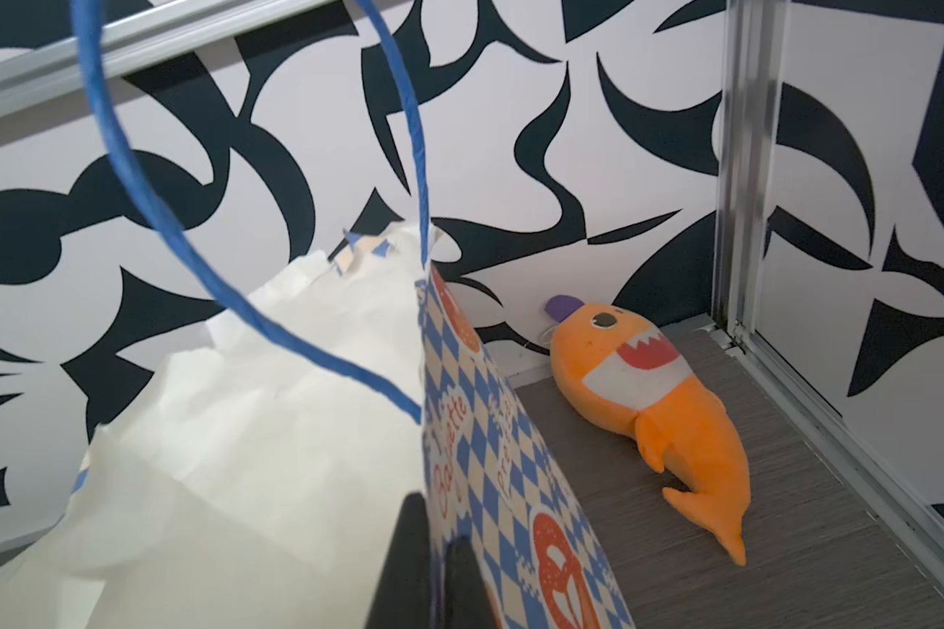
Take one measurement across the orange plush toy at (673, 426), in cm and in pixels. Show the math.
Physical size ≈ 25.9 cm
Edges: (549, 300), (749, 503)
Size in the image = √((749 − 549)² + (503 − 300)²) = 285 px
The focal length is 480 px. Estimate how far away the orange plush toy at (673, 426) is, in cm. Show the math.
Depth = focal length × physical size / size in the image = 480 × 25.9 / 285 = 43.6 cm
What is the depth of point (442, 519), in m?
0.084
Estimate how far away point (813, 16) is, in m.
0.374
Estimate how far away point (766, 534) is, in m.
0.371
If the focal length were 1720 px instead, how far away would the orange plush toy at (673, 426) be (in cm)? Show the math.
Depth = focal length × physical size / size in the image = 1720 × 25.9 / 285 = 156.3 cm
